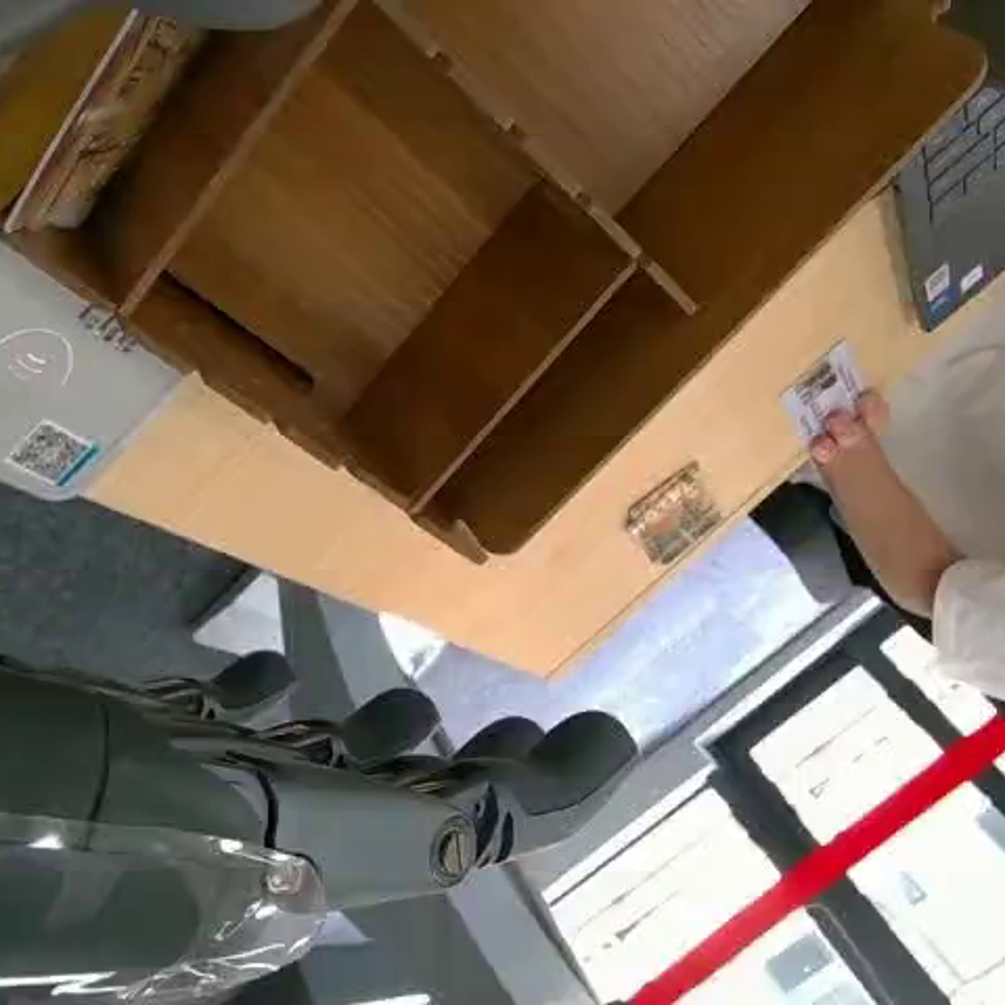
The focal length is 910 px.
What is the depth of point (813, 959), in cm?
319.1
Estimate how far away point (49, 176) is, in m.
0.21
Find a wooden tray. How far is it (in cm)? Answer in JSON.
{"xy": [386, 271], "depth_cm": 28.7}
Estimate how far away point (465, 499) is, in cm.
29.8
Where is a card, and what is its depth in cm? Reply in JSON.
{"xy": [819, 388], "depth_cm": 57.8}
